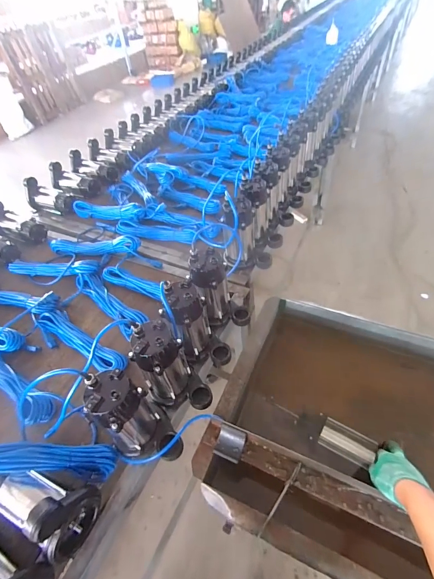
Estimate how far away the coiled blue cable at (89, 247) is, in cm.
117.2
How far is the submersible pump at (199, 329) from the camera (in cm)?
75.8
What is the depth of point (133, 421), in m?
0.558
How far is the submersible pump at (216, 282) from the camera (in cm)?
83.4
